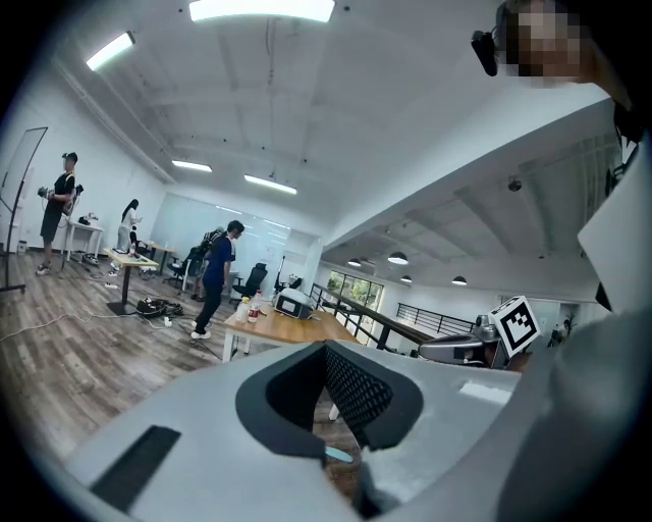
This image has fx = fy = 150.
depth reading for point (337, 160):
3.05 m
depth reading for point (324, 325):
1.42 m
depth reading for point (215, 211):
3.88 m
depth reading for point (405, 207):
1.52 m
